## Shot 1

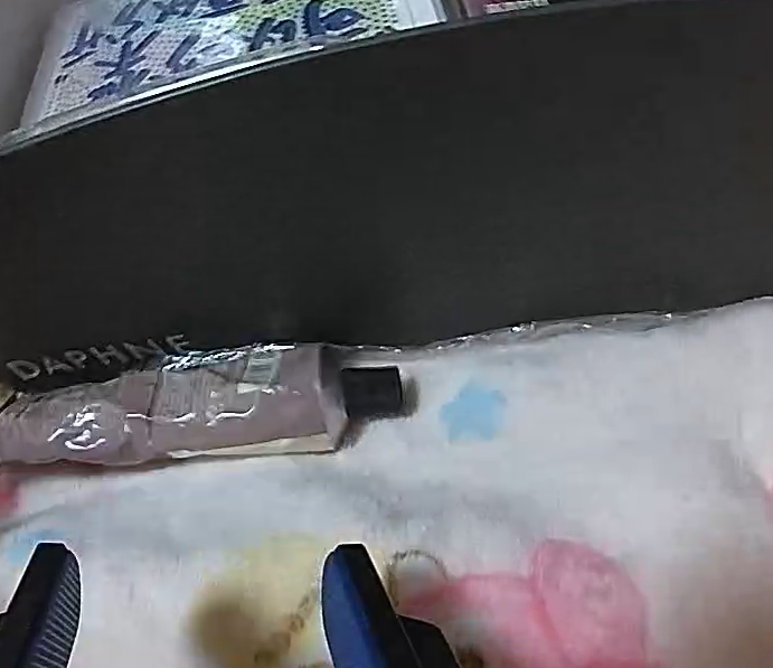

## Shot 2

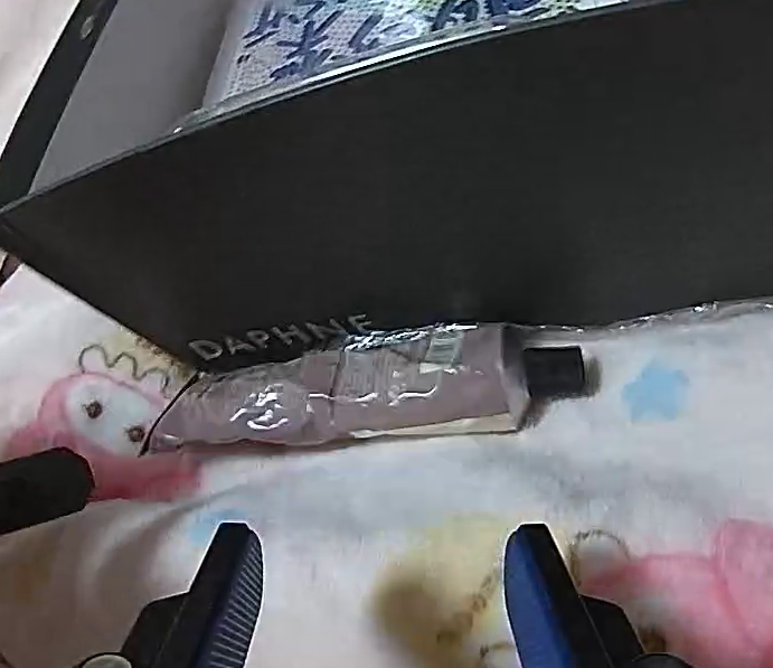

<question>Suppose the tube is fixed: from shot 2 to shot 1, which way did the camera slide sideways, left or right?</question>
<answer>right</answer>
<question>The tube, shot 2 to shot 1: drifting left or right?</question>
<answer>left</answer>
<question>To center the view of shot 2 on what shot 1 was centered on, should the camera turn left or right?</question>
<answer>right</answer>
